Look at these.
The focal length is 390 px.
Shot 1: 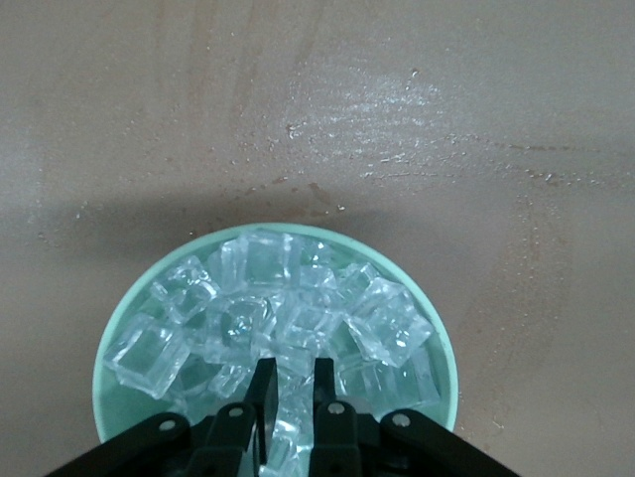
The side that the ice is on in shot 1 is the left.
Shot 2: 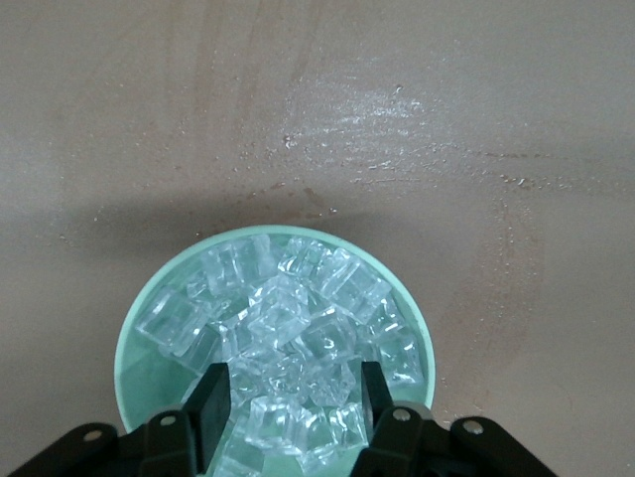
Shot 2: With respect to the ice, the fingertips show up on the right side of the frame.
